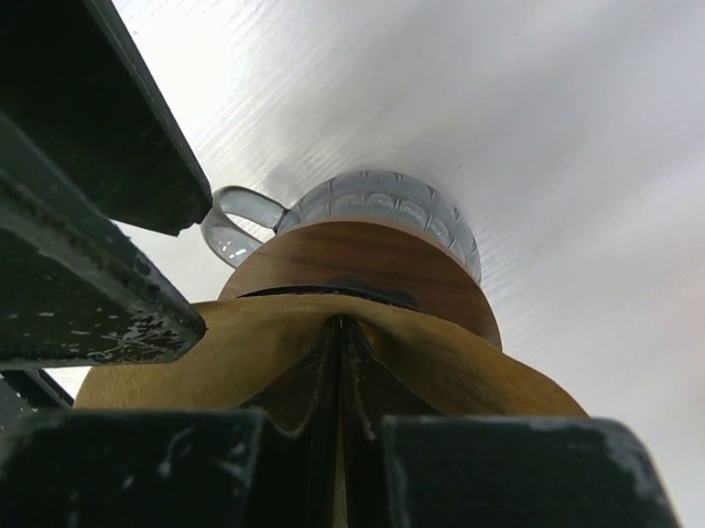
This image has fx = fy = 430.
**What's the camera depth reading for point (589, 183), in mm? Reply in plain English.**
219 millimetres from the camera.

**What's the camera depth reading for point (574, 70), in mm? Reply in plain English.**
205 millimetres from the camera.

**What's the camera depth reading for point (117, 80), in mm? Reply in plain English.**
63 millimetres from the camera.

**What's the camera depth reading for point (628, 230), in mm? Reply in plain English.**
224 millimetres from the camera.

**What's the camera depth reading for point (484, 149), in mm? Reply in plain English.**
220 millimetres from the camera.

